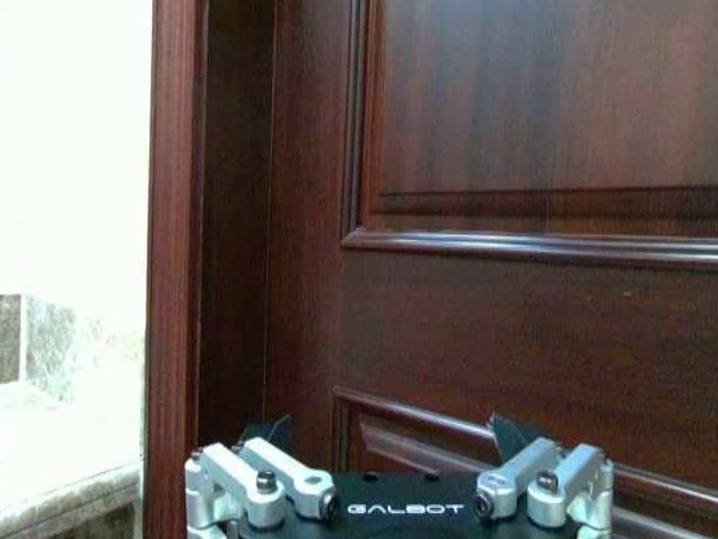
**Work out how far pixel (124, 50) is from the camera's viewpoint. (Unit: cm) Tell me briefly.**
The range from the camera to pixel (124, 50) is 58.8 cm.

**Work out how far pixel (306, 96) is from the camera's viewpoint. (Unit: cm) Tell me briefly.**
Pixel (306, 96) appears at a camera distance of 53.0 cm.

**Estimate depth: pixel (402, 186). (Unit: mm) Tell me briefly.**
Pixel (402, 186) sits 455 mm from the camera.

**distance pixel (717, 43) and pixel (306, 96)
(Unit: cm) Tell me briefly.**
A straight line from pixel (717, 43) to pixel (306, 96) would be 40.2 cm long.

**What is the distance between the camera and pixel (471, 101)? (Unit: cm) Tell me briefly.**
The estimated depth of pixel (471, 101) from the camera is 41.5 cm.

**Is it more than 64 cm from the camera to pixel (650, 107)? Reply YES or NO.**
NO.

